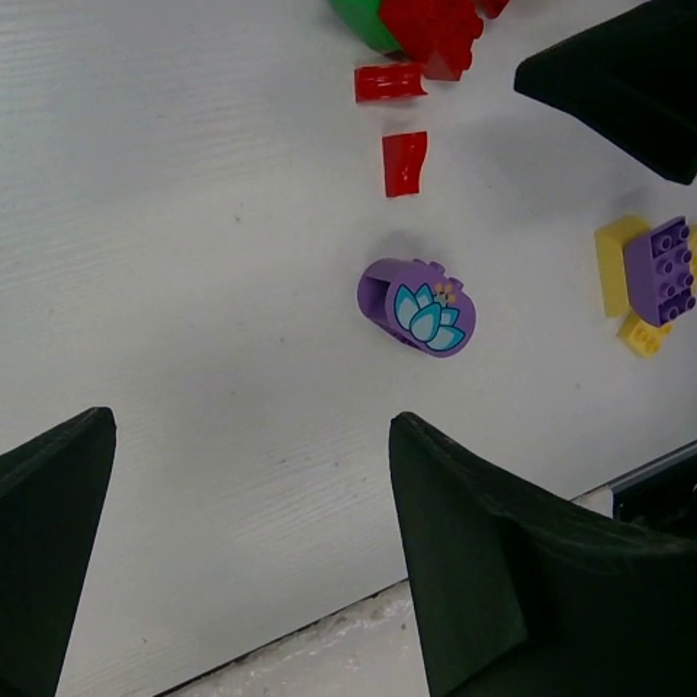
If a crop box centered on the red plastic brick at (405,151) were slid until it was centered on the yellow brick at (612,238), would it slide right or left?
right

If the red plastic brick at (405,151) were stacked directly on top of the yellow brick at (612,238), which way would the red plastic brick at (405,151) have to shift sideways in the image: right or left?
right

